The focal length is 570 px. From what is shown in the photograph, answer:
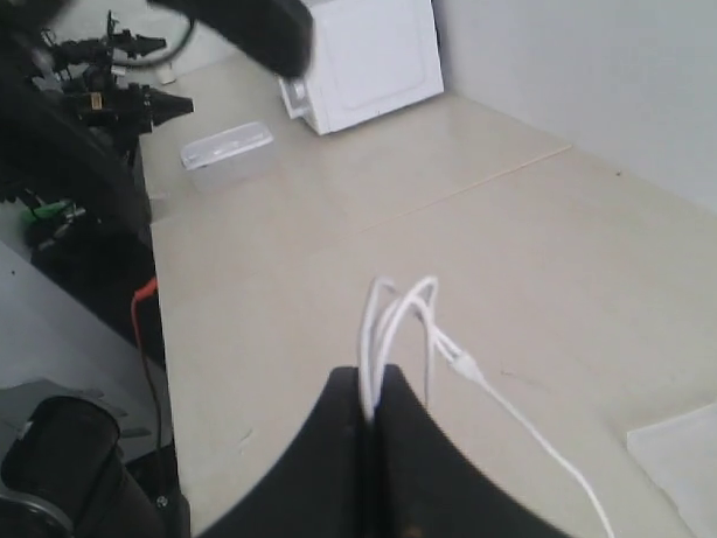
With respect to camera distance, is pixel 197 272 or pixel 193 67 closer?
pixel 197 272

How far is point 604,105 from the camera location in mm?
842

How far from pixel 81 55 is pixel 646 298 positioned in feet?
4.649

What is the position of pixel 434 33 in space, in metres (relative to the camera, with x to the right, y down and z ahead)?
(0.159, -0.489, 1.184)

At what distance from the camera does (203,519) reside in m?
0.548

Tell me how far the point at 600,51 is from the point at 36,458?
32.22 inches

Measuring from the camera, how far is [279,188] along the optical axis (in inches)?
42.32

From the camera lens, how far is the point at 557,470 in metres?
0.509

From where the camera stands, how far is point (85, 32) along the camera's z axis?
6.134ft

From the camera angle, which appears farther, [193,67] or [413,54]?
[193,67]

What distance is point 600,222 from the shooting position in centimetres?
77.0

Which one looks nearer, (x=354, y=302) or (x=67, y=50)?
(x=354, y=302)

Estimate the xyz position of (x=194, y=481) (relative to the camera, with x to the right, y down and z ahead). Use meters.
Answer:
(-0.163, 0.211, 0.585)

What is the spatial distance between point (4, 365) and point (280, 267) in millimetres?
753

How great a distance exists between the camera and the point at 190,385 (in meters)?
0.696

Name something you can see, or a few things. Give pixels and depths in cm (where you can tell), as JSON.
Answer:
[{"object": "cable", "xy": [396, 308]}, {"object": "white box-like appliance", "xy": [364, 55], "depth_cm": 115.9}]

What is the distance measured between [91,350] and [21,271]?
227 mm

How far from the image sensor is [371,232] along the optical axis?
87.6cm
